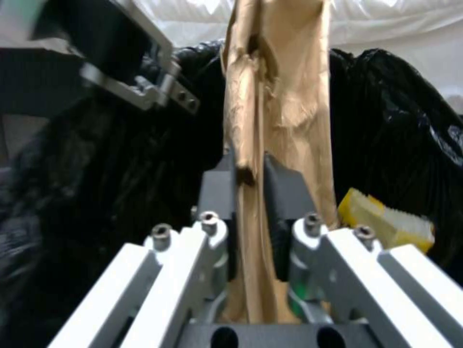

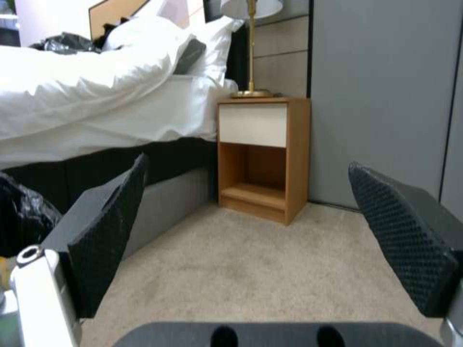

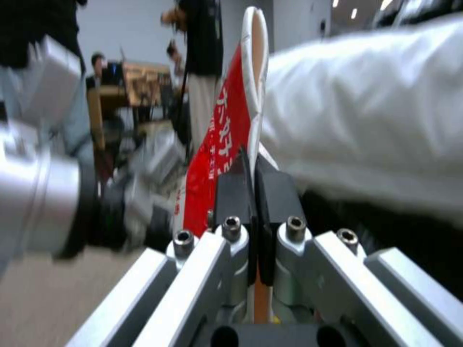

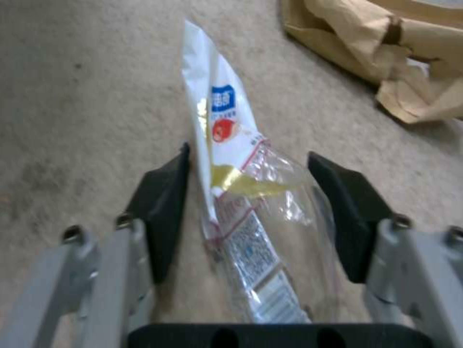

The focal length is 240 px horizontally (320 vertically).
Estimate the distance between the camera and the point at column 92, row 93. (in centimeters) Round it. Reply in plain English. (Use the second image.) Maybe 66 cm.
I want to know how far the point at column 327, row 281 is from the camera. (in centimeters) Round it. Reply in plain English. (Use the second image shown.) That's 70 cm.
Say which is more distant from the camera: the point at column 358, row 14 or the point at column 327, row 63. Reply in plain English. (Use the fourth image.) Probably the point at column 327, row 63.
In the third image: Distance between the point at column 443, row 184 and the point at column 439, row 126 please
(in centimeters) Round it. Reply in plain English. I get 6 cm.
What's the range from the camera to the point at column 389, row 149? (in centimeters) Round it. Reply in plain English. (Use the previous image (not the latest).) It's 35 cm away.
